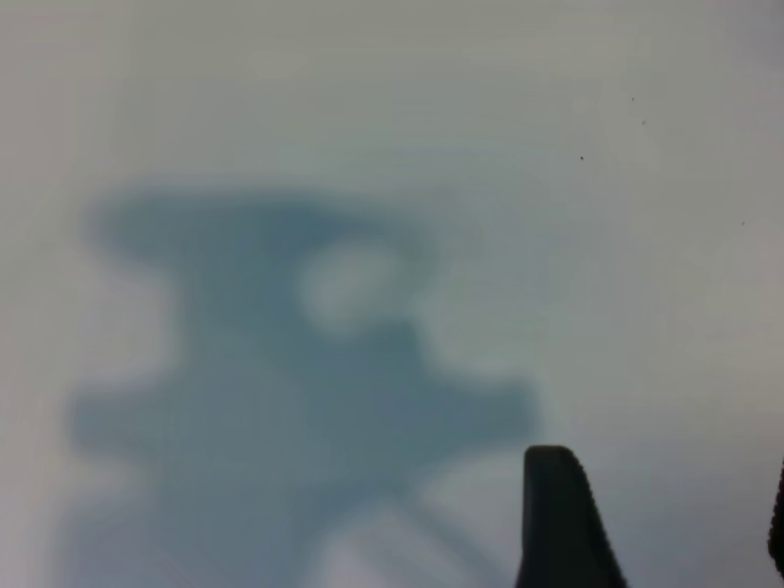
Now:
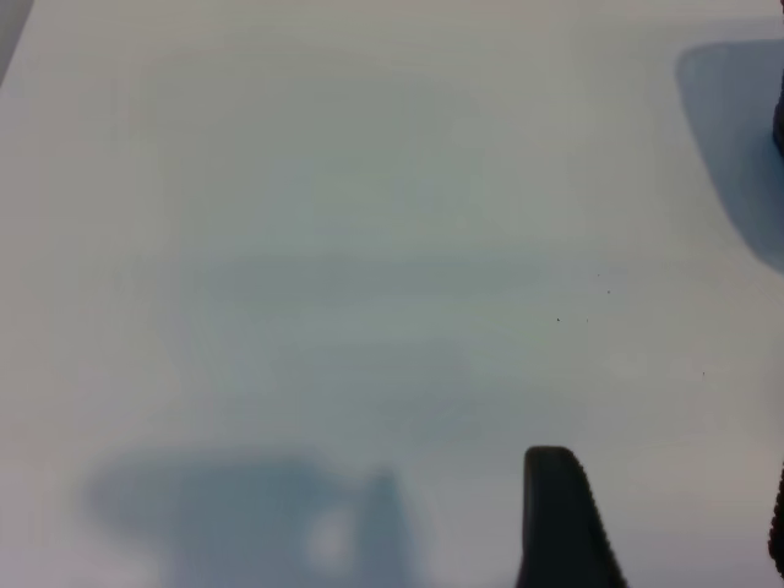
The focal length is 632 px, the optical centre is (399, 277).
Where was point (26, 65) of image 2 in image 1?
out of view
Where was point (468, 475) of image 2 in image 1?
[479, 388]
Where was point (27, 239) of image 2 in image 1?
out of view
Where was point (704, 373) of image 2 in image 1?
[753, 273]
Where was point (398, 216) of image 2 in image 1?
[405, 72]
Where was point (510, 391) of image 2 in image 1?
[529, 294]
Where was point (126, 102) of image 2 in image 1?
out of view
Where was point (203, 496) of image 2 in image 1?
[192, 409]
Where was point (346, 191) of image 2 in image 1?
[339, 38]
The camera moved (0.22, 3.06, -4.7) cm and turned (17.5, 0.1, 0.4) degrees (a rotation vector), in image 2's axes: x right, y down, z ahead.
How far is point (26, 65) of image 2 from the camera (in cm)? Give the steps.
Same point in image 1: out of view, so can't triangulate
Estimated depth ≈ 38.9 cm
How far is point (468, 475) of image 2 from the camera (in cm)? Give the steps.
Same point in image 1: (479, 388)
Lens distortion: small
Corrected for the turn = (479, 388) rotated by (-17.5, -0.1, -0.4) degrees = (488, 605)
Disparity in y = 605 - 475 = 130 px
Pixels from centre = 605 - 277 = 328 px
Depth = (focal length · move down - pixels from centre · move ahead) / disparity = (632 · 3.06 - 328 · (-4.7)) / 130 = (1933.92 - (-1541.6)) / 130 = 3475.52 / 130 = 26.7 cm
